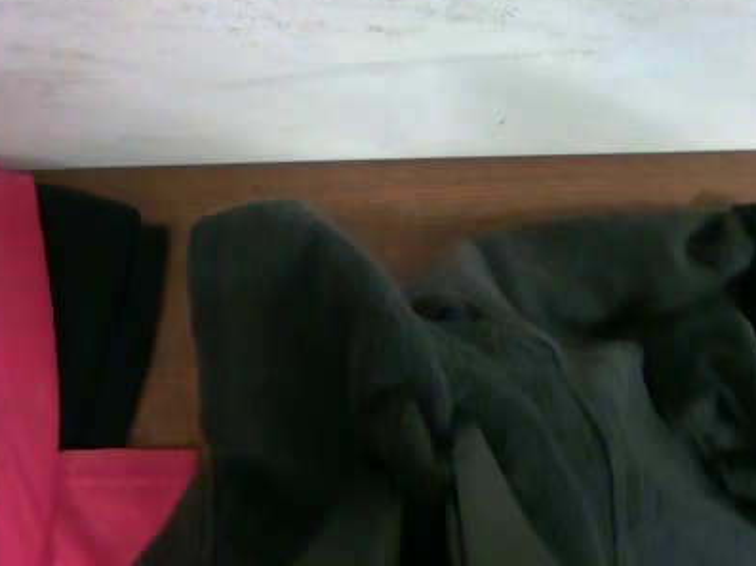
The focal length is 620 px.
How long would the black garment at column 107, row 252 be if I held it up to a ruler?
123 millimetres.
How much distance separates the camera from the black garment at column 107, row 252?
306 millimetres.
